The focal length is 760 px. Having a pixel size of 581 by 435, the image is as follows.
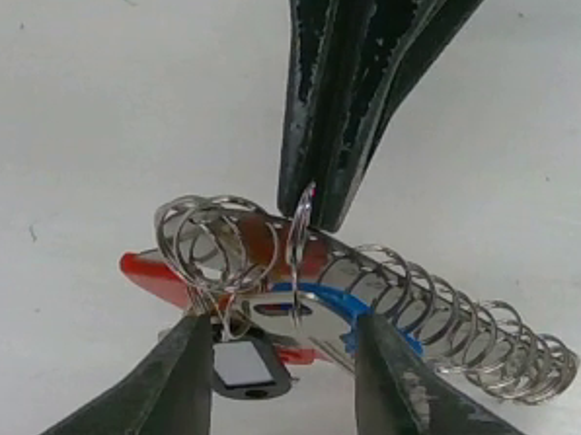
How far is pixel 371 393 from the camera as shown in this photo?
0.113 metres

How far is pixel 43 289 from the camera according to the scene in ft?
1.088

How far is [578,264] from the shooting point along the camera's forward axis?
0.291 meters

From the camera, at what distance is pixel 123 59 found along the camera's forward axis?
1.245ft

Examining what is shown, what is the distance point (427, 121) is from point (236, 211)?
19.2 centimetres

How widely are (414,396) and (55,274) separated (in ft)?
0.867

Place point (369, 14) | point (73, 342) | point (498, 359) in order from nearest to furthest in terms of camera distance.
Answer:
1. point (369, 14)
2. point (498, 359)
3. point (73, 342)

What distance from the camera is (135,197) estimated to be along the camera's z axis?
0.343 metres

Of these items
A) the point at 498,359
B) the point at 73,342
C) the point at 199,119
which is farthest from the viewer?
the point at 199,119

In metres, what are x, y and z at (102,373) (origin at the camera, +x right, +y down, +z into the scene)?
(-0.077, 0.064, 0.309)

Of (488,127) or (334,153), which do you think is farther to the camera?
(488,127)

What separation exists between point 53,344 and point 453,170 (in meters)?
0.183

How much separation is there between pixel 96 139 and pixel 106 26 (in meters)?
0.068

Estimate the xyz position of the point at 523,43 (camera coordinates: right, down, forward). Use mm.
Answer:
(103, -77, 338)

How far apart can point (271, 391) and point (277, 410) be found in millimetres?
117

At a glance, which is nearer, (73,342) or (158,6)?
(73,342)

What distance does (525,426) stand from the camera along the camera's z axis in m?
0.269

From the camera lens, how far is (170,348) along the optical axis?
0.122 meters

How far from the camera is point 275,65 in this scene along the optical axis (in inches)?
14.16

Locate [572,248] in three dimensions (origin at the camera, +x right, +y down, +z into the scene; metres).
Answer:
(0.109, 0.012, 0.294)

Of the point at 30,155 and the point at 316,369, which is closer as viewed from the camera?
the point at 316,369

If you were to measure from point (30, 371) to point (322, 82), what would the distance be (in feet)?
0.771

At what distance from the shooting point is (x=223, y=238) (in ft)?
0.514
